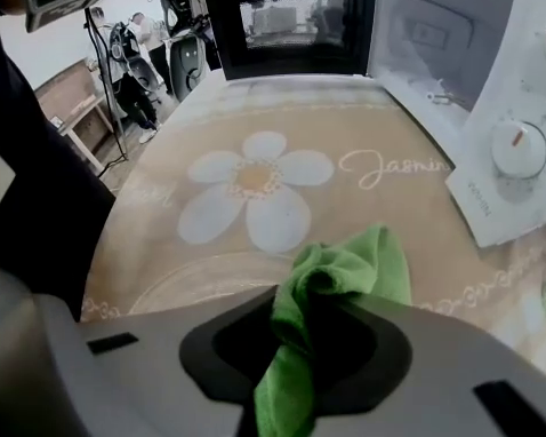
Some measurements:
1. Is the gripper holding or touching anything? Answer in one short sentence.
Yes, the gripper appears to be holding a bunched green cloth.
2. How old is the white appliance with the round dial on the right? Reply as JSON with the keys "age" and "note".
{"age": null, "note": "The photo doesn't show how old it is, so I can't tell."}
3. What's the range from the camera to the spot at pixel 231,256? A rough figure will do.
Approx. 15 centimeters
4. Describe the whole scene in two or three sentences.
A robot gripper is seen from above a table with a tan covering, printed with a large white flower and the word Jasmin. A green cloth is at the gripper, and a white appliance with an open door and a round dial stands at the far side and right of the table. In the background on the left are a wooden bench or table, cables and other equipment.
